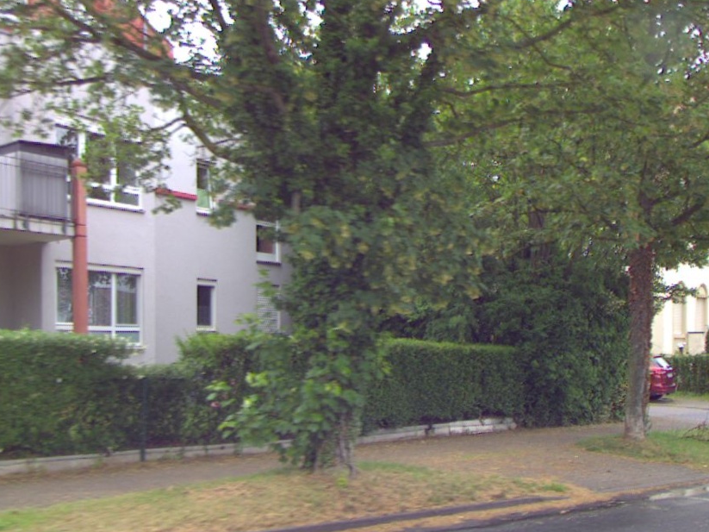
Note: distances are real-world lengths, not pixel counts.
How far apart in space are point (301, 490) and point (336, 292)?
2.06 metres

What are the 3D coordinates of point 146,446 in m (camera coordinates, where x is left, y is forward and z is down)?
(2.90, 11.46, 2.40)

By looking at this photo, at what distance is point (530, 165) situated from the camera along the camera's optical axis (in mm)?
11191

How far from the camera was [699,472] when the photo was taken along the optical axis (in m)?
12.2

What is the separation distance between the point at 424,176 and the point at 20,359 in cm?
530

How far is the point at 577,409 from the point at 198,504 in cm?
1369

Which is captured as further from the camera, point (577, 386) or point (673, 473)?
point (577, 386)

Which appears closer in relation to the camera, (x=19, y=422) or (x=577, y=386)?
(x=19, y=422)

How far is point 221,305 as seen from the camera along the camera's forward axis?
21.1 metres

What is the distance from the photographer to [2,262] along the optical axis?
16.2 meters

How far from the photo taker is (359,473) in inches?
363

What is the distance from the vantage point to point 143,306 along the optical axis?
1772 cm

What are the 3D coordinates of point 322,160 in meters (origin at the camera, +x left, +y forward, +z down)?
(0.37, 9.44, -1.09)

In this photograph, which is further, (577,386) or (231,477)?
(577,386)

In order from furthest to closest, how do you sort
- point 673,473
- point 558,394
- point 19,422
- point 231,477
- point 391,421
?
point 558,394, point 391,421, point 673,473, point 19,422, point 231,477

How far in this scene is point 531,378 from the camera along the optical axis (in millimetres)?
18514

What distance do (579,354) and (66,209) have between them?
11.4 m

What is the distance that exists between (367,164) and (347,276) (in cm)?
116

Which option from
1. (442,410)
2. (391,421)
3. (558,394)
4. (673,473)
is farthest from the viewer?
(558,394)

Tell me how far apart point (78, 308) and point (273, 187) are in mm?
7333

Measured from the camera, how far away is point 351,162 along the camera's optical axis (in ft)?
32.1

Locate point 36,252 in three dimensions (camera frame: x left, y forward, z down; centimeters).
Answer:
(604, 1573, -26)

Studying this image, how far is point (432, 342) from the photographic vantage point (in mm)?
16136
